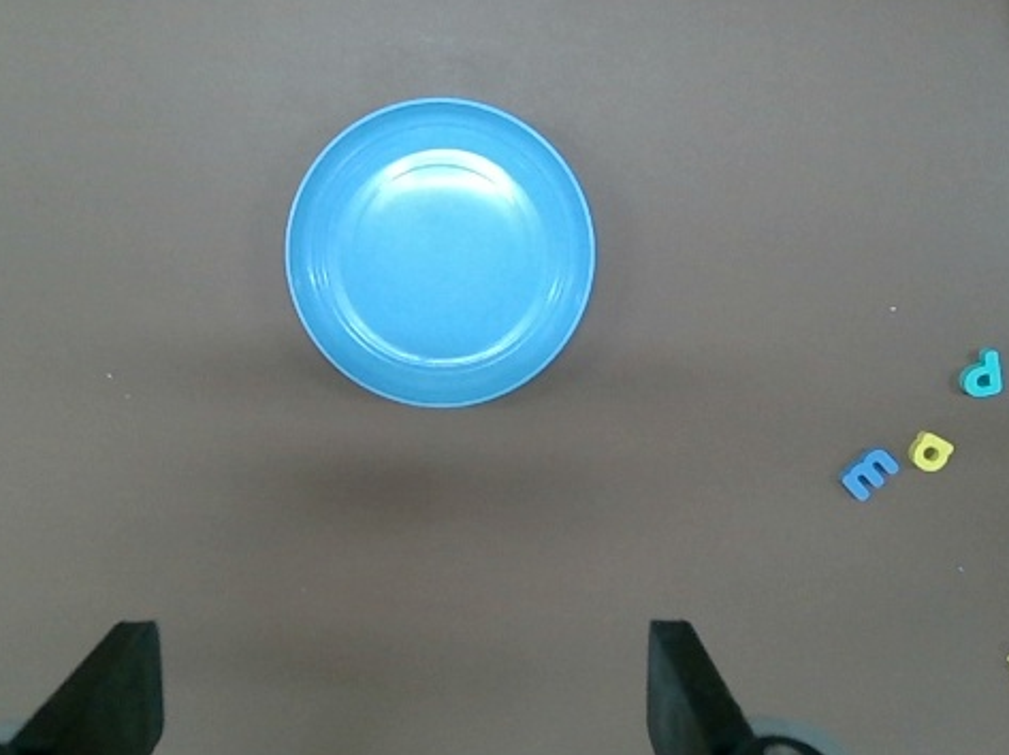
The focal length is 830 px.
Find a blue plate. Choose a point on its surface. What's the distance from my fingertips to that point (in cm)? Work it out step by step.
Where the fingertips would meet: pixel (406, 639), depth ≈ 16.4 cm
Blue plate: pixel (440, 233), depth ≈ 54.3 cm
Ahead = object depth − fingertip depth = 54.3 − 16.4 = 37.9 cm
Right of the fingertips ≈ -0.2 cm
Down from the fingertips ≈ -12.3 cm
Straight-line distance = √(ahead² + right² + down²) = √(37.9² + (-0.2)² + (-12.3)²) = 39.8 cm
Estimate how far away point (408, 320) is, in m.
0.55
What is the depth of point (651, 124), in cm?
54.0
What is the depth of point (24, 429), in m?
0.57
